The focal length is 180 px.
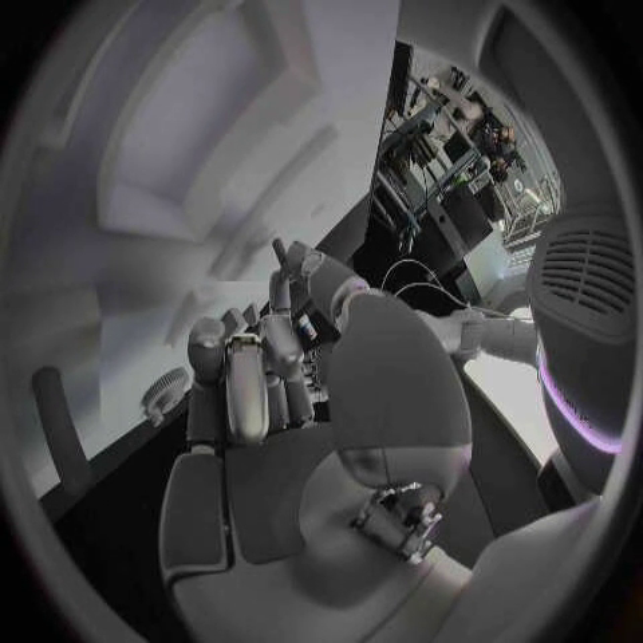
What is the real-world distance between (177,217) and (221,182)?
23 millimetres

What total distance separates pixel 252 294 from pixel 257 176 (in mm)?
129

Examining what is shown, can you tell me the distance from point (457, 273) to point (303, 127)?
4.169 m

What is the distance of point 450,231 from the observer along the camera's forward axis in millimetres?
867

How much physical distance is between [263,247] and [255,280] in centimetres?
4.6

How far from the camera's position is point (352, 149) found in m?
0.116

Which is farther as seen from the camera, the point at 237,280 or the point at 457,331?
the point at 457,331

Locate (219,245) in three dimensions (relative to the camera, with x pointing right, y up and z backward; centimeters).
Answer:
(-5.9, 3.6, -9.6)

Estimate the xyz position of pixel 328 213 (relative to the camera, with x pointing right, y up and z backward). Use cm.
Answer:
(1.4, 9.6, -18.9)

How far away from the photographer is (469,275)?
277.3 centimetres

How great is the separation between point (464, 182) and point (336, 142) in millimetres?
1261

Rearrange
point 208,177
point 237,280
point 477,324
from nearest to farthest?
point 208,177
point 237,280
point 477,324

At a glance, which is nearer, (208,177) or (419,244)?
(208,177)

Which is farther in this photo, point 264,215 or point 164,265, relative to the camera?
point 264,215

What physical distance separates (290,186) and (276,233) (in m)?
0.039

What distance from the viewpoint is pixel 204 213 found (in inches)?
2.73

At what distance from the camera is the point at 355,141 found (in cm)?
10.9

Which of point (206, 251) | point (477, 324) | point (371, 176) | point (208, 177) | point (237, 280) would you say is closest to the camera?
point (208, 177)

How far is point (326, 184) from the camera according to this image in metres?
0.132

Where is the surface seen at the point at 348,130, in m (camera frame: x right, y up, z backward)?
(0.022, 0.102, -0.094)

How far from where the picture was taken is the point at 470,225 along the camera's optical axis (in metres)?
0.795

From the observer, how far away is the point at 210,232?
8.3cm

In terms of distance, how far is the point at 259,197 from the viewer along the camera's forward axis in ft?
0.299
